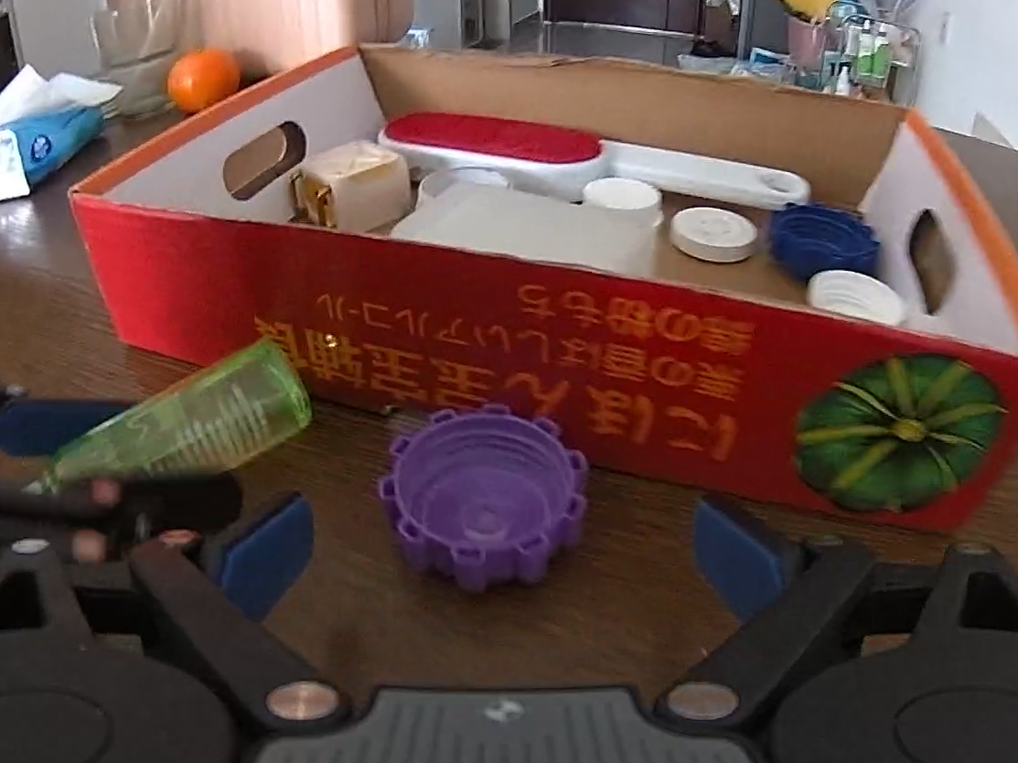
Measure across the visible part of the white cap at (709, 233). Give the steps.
Real size ≈ 4.1 cm
Opposite edges: (670, 226), (755, 243)
Apparent size = √((755 − 670)² + (243 − 226)²) = 87 px
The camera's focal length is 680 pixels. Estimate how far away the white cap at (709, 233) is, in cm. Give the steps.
Distance = focal length × real size ÷ apparent size = 680 × 4.1 ÷ 87 = 32.0 cm
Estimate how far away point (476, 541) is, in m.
0.164
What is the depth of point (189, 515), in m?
0.157
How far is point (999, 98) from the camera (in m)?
1.074
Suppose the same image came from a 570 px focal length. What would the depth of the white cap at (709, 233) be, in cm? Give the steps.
Distance = focal length × real size ÷ apparent size = 570 × 4.1 ÷ 87 = 26.9 cm
